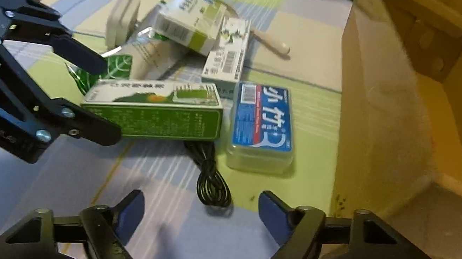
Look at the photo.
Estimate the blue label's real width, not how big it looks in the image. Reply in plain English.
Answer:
Around 0.047 metres across.
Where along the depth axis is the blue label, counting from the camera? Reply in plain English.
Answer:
About 0.216 metres from the camera.
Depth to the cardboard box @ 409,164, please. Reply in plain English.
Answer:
0.089 metres from the camera.
